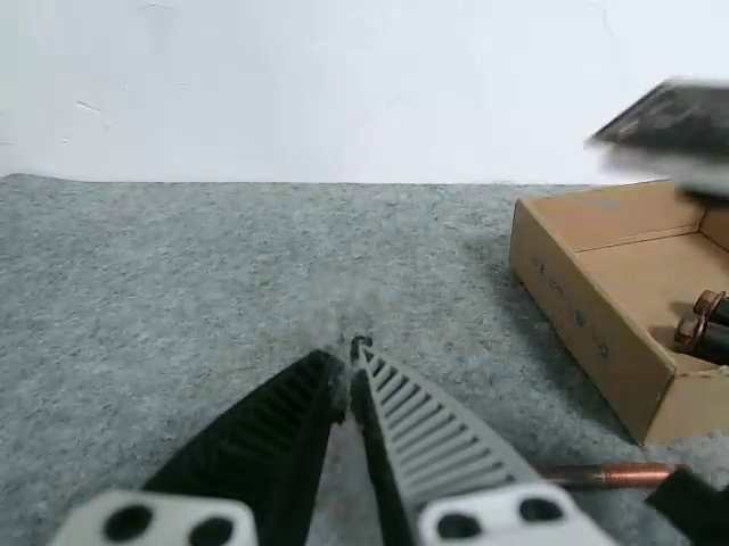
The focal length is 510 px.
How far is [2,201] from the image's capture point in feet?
1.564

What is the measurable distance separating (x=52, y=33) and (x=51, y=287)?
22.7 cm

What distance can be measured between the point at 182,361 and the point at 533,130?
0.324m

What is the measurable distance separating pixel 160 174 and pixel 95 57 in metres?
0.110

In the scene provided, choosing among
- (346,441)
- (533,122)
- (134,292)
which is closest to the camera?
(346,441)

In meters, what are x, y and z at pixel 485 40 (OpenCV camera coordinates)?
(0.091, -0.176, 0.389)

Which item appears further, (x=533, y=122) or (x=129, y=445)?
(x=533, y=122)

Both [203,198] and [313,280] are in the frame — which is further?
[203,198]

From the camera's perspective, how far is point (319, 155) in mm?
465

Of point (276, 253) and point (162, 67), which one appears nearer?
point (276, 253)

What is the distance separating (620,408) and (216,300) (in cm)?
24.4

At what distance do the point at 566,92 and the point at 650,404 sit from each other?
0.891ft

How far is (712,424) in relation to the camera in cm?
23.5

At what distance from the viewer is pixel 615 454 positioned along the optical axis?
23.4 cm

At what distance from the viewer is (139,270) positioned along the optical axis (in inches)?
14.73

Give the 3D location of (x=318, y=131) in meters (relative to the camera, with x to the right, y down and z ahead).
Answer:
(-0.041, -0.125, 0.451)

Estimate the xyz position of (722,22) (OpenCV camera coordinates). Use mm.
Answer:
(253, -179, 360)

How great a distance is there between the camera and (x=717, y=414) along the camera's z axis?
0.229 meters

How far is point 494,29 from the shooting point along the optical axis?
0.384 m

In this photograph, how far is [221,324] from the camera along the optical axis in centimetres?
32.0

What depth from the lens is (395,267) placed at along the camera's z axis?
1.181 ft

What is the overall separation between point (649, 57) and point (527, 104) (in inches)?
3.54

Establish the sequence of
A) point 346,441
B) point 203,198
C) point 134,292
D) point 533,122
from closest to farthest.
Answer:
point 346,441 < point 134,292 < point 533,122 < point 203,198
